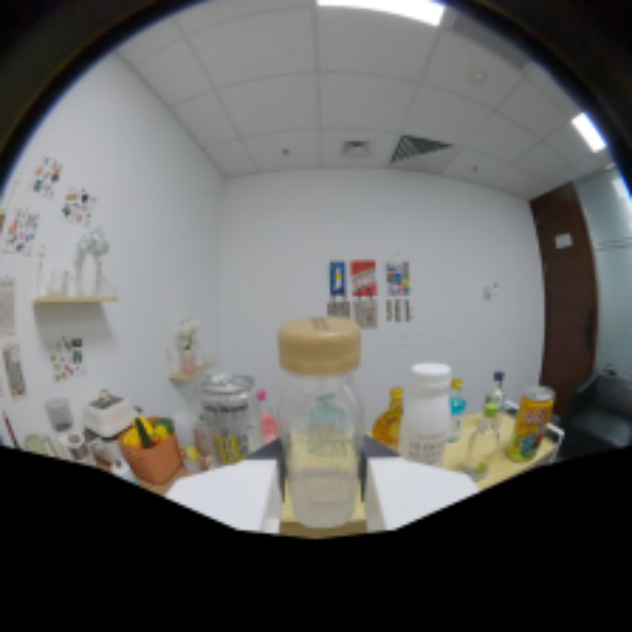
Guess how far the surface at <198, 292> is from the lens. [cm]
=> Looks like 167 centimetres.
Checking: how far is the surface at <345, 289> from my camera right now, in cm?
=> About 200 centimetres from the camera.
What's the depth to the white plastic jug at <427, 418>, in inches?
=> 8 inches or so.
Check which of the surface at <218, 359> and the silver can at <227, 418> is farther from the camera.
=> The more distant is the surface at <218, 359>.
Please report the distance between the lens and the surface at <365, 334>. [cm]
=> The surface at <365, 334> sits about 201 centimetres away.
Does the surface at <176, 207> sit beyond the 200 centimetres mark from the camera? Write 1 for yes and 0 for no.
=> 0
